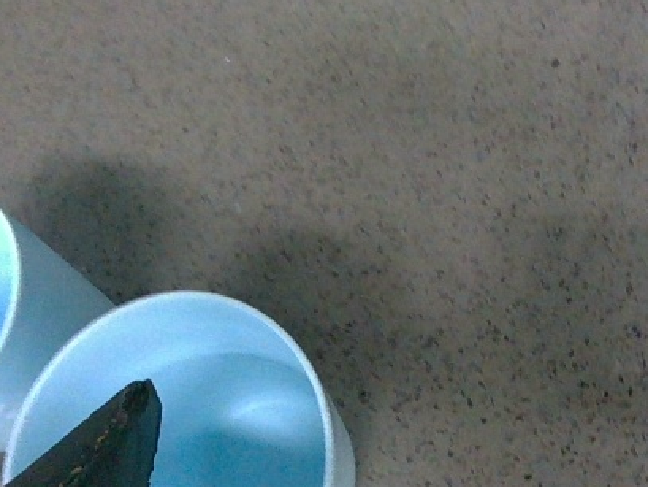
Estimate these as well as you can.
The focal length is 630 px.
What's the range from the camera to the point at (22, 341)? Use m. Around 0.164 meters.
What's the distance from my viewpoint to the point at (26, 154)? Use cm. Around 29.6 centimeters.
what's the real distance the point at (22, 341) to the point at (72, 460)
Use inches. Around 3.9 inches.
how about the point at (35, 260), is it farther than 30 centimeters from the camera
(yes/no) No.
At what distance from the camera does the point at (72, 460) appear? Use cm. Around 7.8 centimeters.
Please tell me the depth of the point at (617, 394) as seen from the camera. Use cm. Around 20.3 centimeters.
